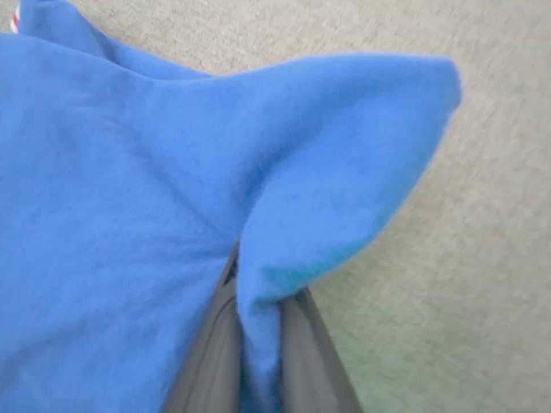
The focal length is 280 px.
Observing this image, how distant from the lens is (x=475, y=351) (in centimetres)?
10.4

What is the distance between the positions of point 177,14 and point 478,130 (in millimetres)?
173

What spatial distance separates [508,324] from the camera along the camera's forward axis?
0.106 m

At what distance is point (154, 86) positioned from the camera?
126 millimetres

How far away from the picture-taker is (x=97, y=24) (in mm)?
168

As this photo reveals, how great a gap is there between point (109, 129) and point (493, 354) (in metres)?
0.178

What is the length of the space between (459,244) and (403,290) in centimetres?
3.1

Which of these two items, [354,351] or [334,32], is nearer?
[354,351]

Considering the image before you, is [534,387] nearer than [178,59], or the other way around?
[534,387]

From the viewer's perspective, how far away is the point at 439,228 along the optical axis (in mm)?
119

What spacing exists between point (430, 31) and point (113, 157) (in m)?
0.173

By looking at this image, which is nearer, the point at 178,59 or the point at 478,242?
the point at 478,242

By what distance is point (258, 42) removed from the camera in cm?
15.7

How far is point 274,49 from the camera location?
0.508ft

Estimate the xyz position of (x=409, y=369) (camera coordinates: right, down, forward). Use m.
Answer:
(0.051, 0.062, 0.103)

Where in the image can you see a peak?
(356,131)

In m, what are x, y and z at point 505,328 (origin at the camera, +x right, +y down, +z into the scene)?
(0.089, 0.047, 0.106)

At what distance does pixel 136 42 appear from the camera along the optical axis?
0.160 metres
